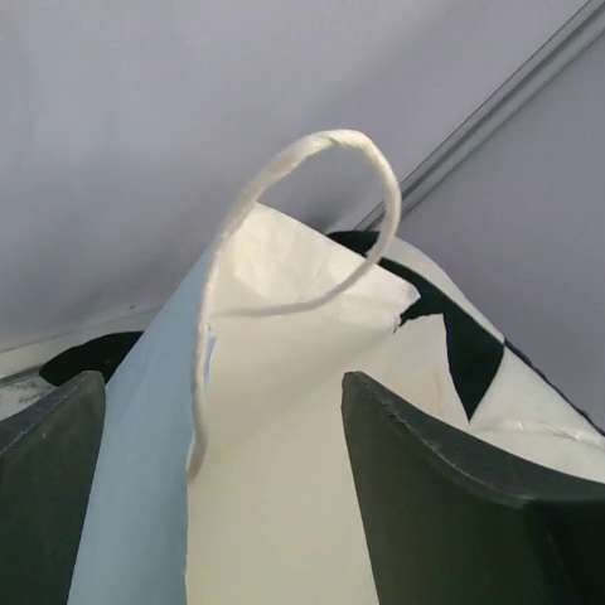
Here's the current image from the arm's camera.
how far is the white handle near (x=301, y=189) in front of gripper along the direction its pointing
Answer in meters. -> 0.339 m
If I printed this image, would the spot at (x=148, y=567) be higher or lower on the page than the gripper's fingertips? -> lower
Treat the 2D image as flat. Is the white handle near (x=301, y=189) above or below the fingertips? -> above
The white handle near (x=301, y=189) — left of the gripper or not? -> no
